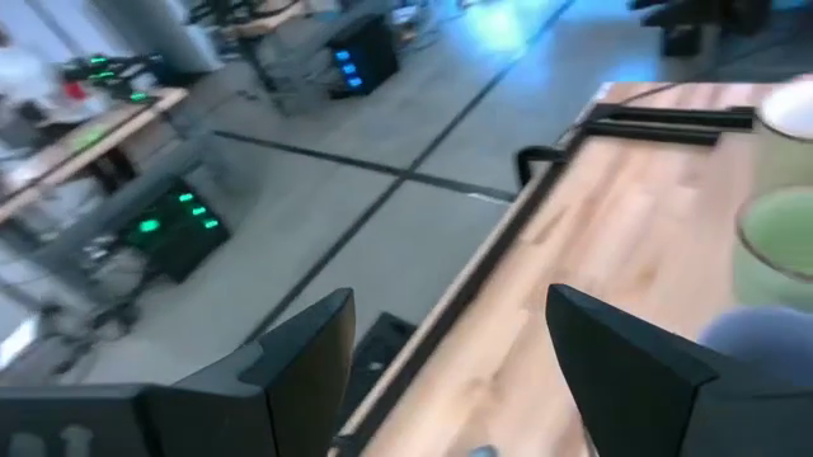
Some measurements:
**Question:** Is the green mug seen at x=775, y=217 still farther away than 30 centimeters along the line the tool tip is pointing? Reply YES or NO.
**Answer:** NO

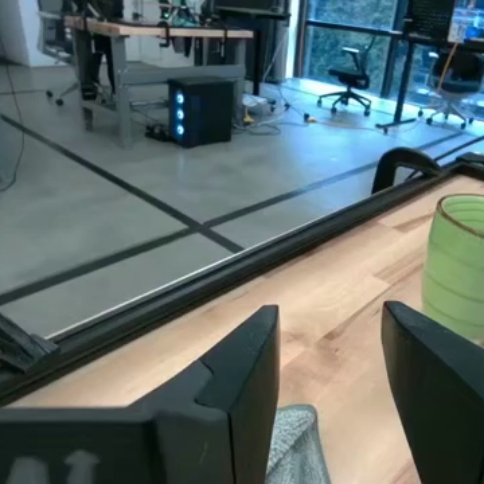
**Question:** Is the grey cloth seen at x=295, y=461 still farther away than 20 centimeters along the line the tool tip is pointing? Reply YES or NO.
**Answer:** NO

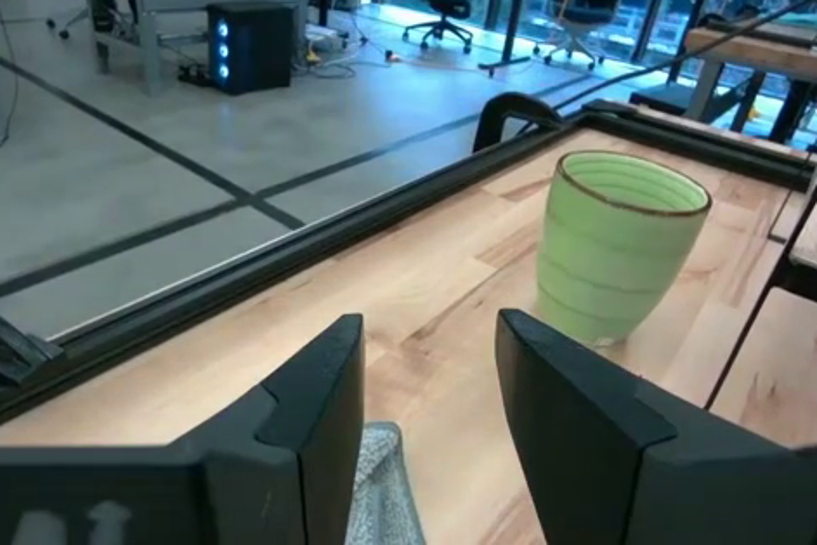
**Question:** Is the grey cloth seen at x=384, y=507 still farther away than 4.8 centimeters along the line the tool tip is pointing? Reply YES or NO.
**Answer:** YES

